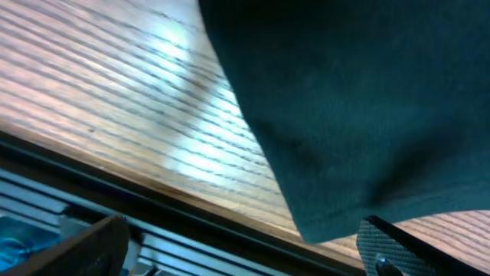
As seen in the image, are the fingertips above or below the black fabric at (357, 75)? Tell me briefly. The fingertips appear below the black fabric at (357, 75) in the image.
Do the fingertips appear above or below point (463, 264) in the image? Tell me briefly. The fingertips appear above point (463, 264) in the image.
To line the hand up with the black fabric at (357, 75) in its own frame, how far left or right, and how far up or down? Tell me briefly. Move the gripper 1.4 inches right and 2.2 inches up.
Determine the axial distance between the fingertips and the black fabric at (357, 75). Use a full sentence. The forward distance from the fingertips along the approach axis to the black fabric at (357, 75) is 0.3 inches.
